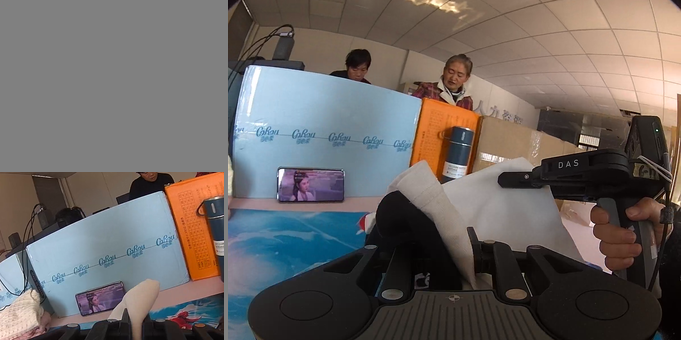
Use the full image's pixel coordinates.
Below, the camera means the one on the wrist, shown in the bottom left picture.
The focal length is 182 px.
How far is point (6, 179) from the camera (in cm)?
237.2
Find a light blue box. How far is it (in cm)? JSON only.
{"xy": [104, 243], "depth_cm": 51.2}
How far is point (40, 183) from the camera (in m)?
3.252
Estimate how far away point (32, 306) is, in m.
0.479
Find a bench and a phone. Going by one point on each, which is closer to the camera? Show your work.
Bench: at (189, 294), depth ≈ 46.1 cm
Phone: at (101, 298), depth ≈ 54.2 cm
Compare the depths: 46.1 < 54.2
Closer to the camera: bench
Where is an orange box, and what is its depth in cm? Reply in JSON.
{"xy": [194, 224], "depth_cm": 47.4}
